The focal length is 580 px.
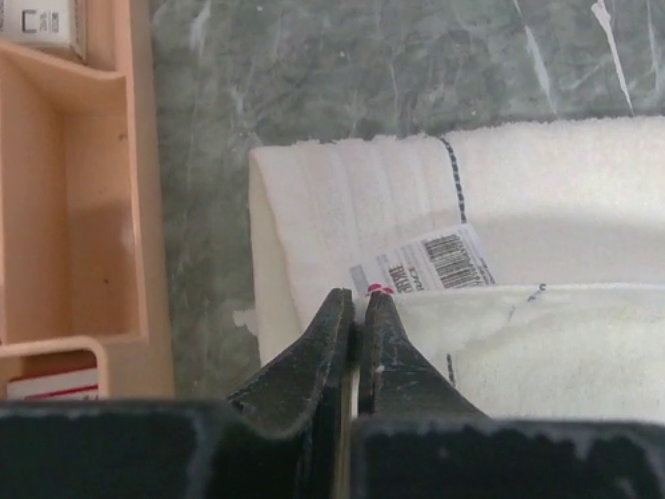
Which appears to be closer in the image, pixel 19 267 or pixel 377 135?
pixel 19 267

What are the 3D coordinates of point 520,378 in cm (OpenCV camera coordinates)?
(7.5, 5.1, 22.4)

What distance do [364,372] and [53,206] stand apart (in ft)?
0.455

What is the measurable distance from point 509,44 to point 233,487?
24.6cm

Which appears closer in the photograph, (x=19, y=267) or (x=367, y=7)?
(x=19, y=267)

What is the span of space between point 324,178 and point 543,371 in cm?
11.7

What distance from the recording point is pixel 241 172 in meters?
0.225

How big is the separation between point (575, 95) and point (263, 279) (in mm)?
157

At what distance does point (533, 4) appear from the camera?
0.815 ft

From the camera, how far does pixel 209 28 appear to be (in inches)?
9.10

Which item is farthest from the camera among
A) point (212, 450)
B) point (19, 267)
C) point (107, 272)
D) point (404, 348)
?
point (107, 272)

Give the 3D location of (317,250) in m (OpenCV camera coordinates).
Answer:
(-0.005, 0.000, 0.221)

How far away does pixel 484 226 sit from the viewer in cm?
23.0

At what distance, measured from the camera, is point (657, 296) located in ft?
0.758

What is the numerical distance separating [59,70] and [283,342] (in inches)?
4.50

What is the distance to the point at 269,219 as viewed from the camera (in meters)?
0.223

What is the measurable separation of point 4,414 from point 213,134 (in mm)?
198

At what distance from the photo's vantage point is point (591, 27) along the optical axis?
0.250 metres

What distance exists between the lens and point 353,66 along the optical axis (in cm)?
23.5

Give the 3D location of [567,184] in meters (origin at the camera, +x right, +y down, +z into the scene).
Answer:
(0.099, -0.027, 0.233)

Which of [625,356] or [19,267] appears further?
[625,356]

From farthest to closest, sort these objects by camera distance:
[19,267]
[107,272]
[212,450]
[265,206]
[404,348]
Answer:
[265,206] → [107,272] → [19,267] → [404,348] → [212,450]

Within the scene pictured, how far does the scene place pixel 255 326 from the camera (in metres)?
0.218
